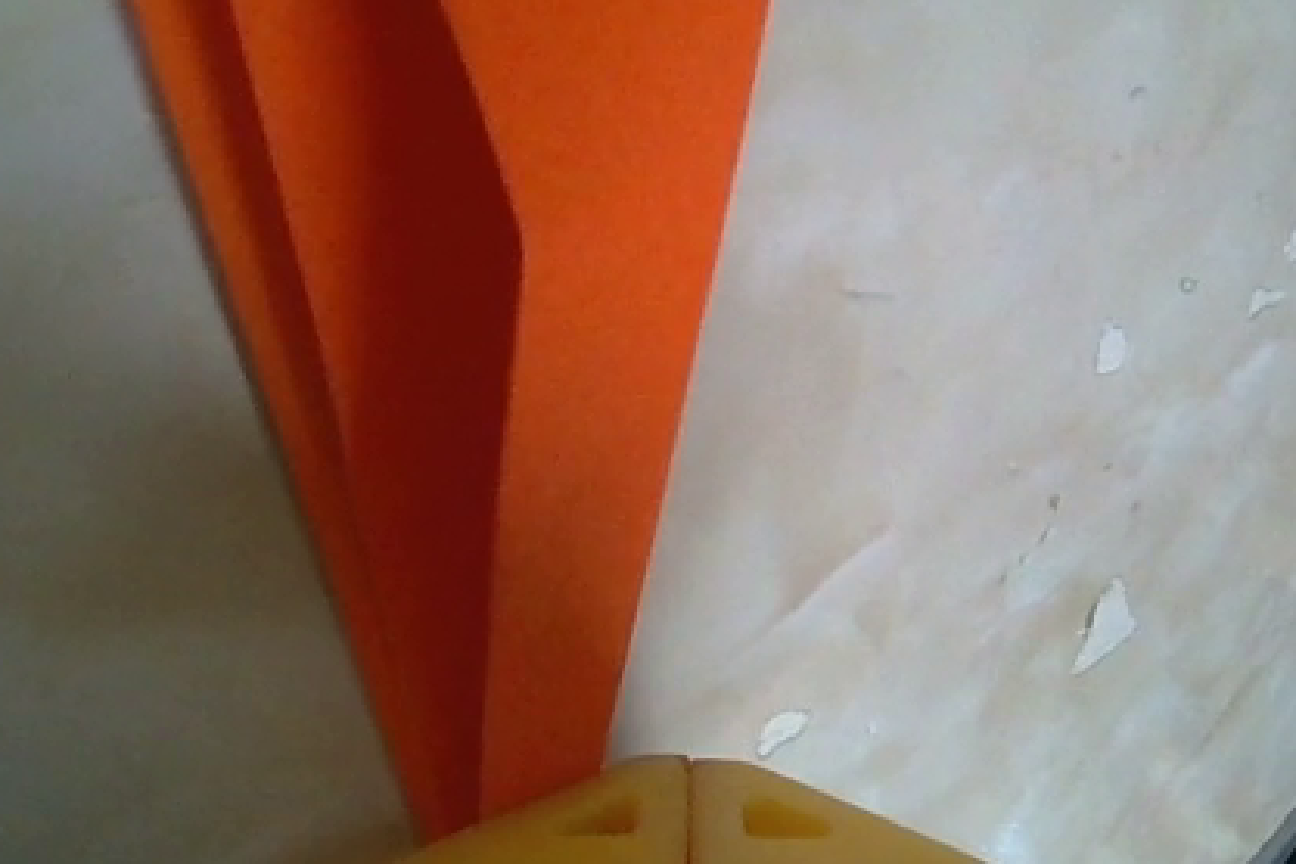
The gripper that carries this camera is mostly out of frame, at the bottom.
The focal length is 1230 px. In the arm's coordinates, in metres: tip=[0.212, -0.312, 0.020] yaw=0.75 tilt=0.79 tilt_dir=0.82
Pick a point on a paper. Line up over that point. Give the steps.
Paper: at (576, 88)
Where the gripper would land: (636, 784)
Error right in the image: about -0.008 m
Error up in the image: about 0.056 m
Image right, in the arm's axes = (cos(yaw), sin(yaw)) = (cos(0.75), sin(0.75)) = (0.732, 0.682)
Image up, in the arm's axes = (-sin(yaw), cos(yaw)) = (-0.682, 0.732)
Move = error right * image right + error up * image up = -0.008 * (0.732, 0.682) + 0.056 * (-0.682, 0.732) = (-0.044, 0.036) m
Goal = tip + move = (0.212, -0.312) + (-0.044, 0.036) = (0.168, -0.276) m
Length of the move = sqrt((-0.044)^2 + 0.036^2) = 0.057 m
Lined up before the move (within 0.02 m)? 0.057 >= 0.02, so no
